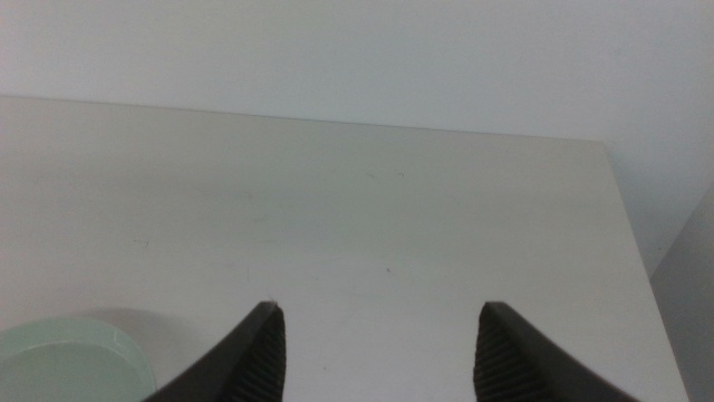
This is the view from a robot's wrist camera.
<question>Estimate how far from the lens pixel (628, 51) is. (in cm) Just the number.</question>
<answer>50</answer>
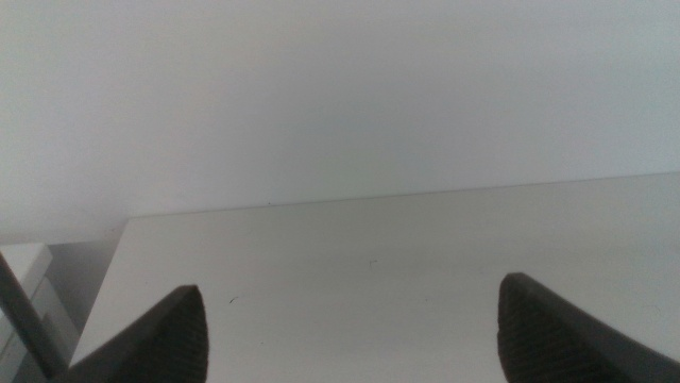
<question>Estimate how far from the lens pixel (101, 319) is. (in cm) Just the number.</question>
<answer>49</answer>
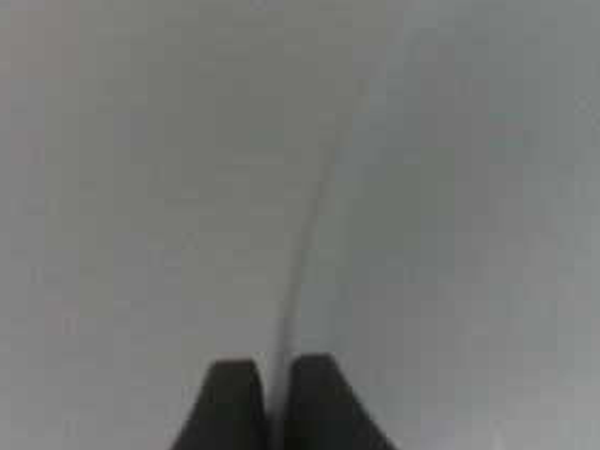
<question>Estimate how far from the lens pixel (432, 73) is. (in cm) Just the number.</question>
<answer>14</answer>
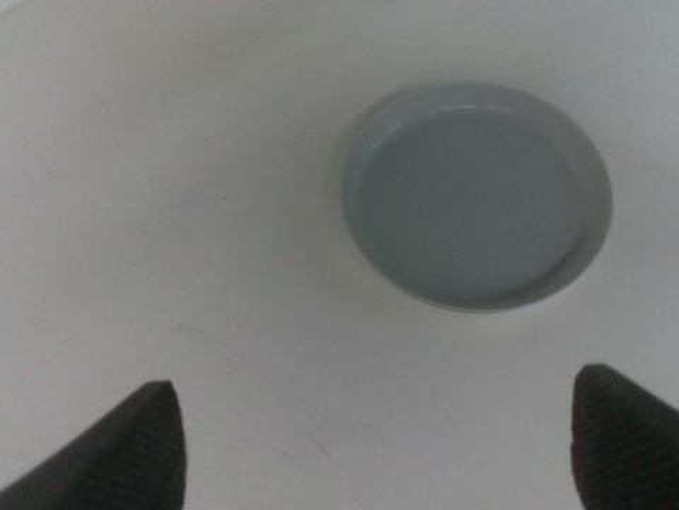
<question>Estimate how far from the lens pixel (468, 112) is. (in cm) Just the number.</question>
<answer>48</answer>
